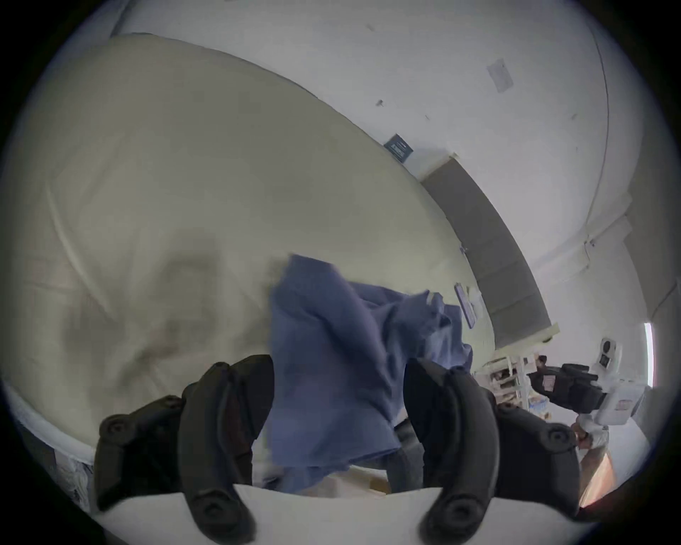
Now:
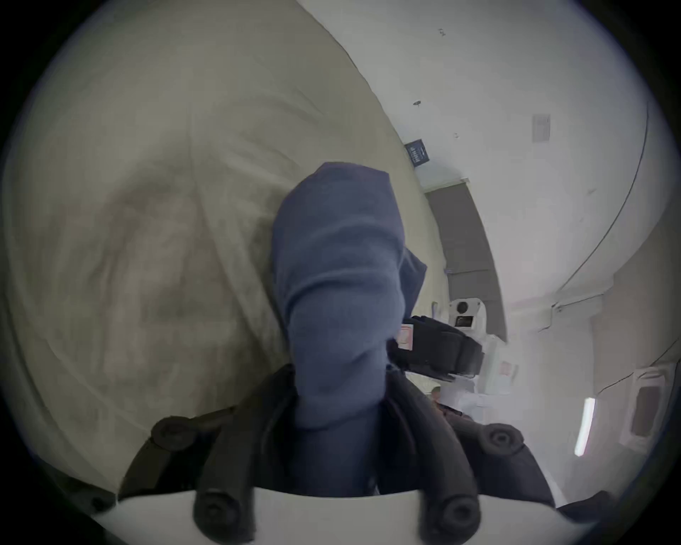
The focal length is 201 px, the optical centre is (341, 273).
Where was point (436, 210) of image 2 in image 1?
[436, 194]
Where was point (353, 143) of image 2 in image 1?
[325, 185]
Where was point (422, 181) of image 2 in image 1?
[414, 172]
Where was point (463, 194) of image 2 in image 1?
[456, 169]
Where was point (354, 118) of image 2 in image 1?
[321, 158]
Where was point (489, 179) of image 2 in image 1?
[475, 145]
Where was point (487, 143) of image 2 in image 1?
[459, 112]
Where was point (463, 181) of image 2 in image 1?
[451, 157]
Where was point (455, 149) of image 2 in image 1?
[432, 130]
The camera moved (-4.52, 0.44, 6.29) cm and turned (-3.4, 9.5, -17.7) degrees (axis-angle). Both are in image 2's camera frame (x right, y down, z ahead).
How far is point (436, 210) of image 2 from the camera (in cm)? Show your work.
Same point in image 1: (436, 194)
Lens distortion: too large to triangulate
Depth by eye ~ 109.3 cm
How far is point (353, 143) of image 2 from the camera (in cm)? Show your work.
Same point in image 1: (325, 185)
Lens distortion: too large to triangulate
Depth by eye ~ 24.7 cm
